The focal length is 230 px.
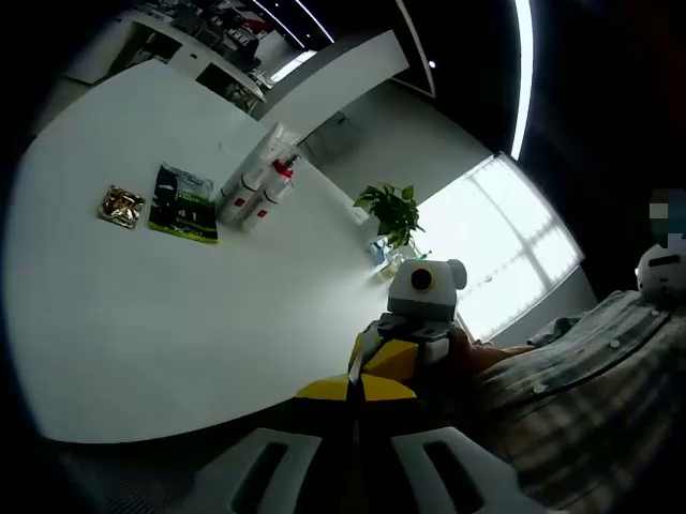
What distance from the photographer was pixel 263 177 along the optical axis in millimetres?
311

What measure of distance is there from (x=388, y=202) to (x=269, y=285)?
0.92 m

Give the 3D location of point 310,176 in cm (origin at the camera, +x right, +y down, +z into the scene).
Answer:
(-22.0, -48.0, 107.1)

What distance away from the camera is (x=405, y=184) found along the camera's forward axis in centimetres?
263.5

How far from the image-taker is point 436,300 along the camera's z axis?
8.64 inches

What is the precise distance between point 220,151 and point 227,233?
0.29 m

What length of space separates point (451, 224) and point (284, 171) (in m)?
2.44

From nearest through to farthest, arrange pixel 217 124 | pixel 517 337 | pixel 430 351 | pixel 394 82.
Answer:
pixel 430 351 < pixel 217 124 < pixel 517 337 < pixel 394 82

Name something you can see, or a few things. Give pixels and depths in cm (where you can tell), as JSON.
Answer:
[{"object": "long white table", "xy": [160, 312]}, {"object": "green packet", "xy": [182, 205], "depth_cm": 25.8}, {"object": "potted plant", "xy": [390, 211], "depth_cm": 112.7}, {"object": "gold packet", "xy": [122, 206]}]

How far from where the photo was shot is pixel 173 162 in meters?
0.28

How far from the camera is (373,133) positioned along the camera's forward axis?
285.6 cm

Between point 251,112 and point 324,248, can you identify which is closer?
point 324,248

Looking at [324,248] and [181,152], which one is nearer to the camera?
[181,152]

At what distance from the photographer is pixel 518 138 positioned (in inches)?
60.44

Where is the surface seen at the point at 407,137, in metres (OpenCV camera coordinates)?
(0.748, -1.823, 2.661)

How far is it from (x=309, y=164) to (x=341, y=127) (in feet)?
7.95

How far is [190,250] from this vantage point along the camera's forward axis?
0.797 feet

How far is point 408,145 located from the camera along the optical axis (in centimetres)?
265.0
